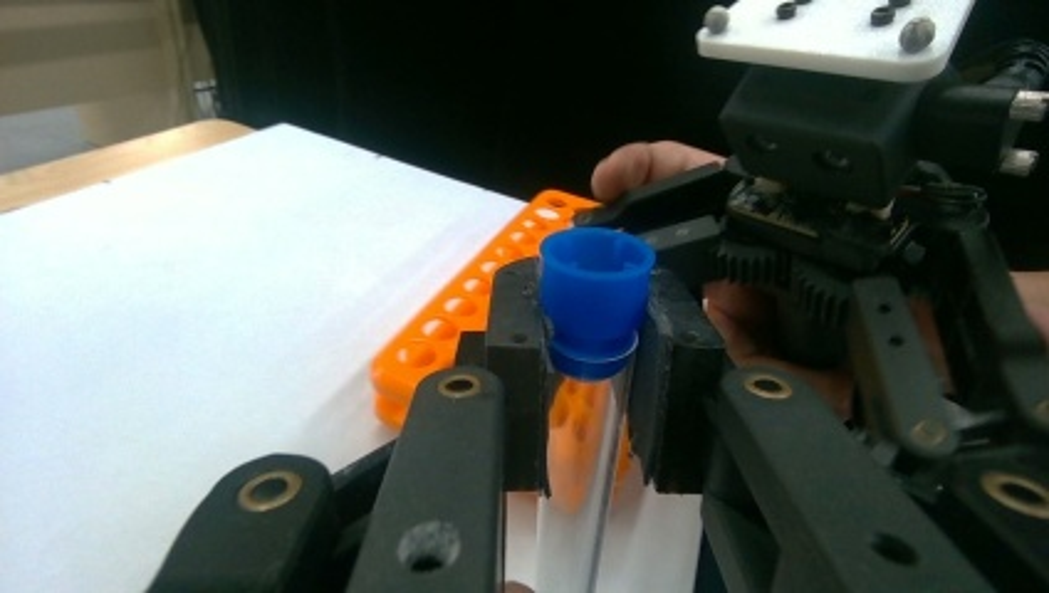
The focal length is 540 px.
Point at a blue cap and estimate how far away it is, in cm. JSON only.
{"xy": [609, 253], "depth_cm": 9.6}
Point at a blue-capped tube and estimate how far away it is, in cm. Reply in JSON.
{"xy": [592, 389], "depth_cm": 9.1}
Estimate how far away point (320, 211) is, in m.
0.444
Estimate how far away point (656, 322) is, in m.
0.084
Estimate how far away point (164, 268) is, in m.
0.356
